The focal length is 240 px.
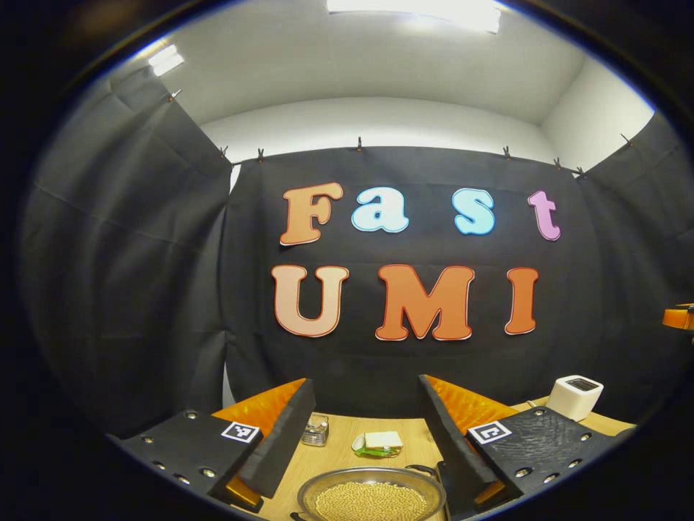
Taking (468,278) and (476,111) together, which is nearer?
(468,278)

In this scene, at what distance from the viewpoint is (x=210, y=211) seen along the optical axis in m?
0.94

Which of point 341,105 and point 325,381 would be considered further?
point 341,105

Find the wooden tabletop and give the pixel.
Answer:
(341, 456)

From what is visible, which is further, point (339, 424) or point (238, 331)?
point (238, 331)

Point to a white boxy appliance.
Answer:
[574, 396]

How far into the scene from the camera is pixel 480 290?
73.9 cm

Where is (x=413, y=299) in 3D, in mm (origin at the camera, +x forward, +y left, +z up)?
(808, -244, -164)

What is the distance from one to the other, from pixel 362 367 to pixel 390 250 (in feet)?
1.72

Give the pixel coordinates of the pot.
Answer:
(371, 498)

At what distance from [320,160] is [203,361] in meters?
1.12

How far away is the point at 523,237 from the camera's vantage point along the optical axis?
0.71 meters

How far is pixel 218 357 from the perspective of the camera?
79.0cm

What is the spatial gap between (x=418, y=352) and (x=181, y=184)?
1.27 metres

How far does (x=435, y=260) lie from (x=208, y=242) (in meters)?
0.98

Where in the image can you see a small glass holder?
[315,430]

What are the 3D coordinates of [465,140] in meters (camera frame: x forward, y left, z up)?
(1.057, -0.684, 0.816)

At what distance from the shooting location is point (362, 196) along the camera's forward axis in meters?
0.93

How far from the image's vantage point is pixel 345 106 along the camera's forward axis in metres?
1.21

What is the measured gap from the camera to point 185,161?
0.79 m

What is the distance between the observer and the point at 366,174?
942 millimetres
